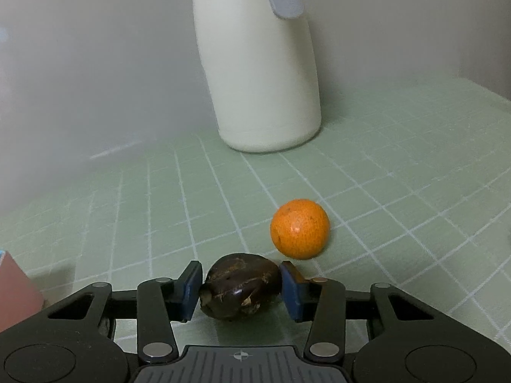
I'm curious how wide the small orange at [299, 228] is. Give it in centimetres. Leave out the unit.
3.8
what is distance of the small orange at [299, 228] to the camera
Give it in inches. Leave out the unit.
6.5
